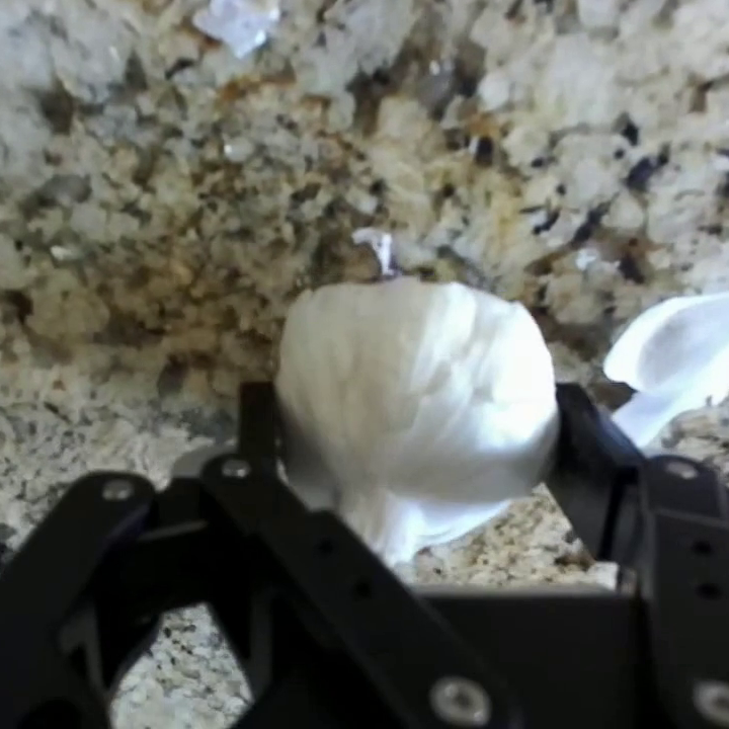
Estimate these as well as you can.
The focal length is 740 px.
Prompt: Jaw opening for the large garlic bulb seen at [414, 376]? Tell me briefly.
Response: Somewhere near 5.2 centimetres.

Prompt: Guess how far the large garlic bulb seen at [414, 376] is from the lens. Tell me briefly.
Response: 13.3 centimetres.

